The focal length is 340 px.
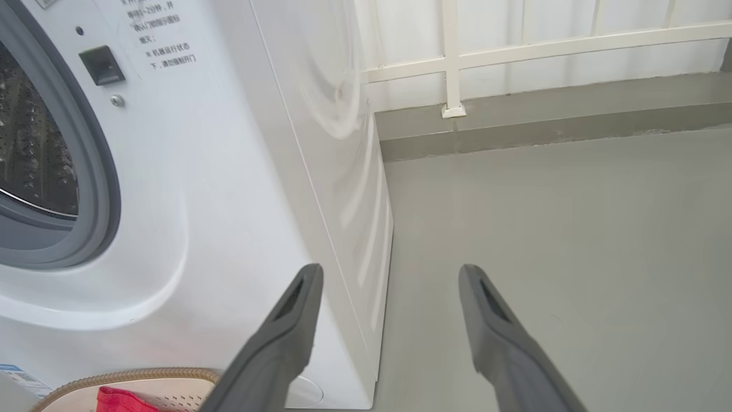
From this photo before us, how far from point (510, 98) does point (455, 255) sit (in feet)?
2.32

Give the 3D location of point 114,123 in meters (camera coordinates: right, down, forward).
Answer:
(-0.177, -0.057, 0.255)

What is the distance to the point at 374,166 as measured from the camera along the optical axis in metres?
0.60

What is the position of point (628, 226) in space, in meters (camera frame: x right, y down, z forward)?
(0.512, 0.039, 0.646)

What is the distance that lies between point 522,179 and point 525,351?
87.3 cm

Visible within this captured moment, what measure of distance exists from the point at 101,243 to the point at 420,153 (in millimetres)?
846

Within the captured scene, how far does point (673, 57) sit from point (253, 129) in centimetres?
133.1

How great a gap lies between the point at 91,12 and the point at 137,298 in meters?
0.27

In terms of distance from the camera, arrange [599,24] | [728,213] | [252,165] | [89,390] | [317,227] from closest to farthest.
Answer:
[252,165], [317,227], [89,390], [728,213], [599,24]

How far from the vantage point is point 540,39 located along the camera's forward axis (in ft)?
3.35

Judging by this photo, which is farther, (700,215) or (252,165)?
(700,215)

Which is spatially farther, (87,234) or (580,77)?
(580,77)

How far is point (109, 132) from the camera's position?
26.0 cm

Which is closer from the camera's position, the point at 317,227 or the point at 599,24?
the point at 317,227

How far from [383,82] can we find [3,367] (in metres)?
1.10

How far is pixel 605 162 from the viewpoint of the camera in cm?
84.9

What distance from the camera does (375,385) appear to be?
47.5 centimetres

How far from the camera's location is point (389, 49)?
1.09 m

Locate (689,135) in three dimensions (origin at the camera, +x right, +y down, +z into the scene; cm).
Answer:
(84.6, -18.9, 87.2)

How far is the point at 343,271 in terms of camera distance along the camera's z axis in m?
0.36

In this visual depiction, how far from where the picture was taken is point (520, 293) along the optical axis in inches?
22.24

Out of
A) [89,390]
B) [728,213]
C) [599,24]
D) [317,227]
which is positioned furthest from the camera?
[599,24]

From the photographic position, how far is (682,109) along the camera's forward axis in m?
0.88
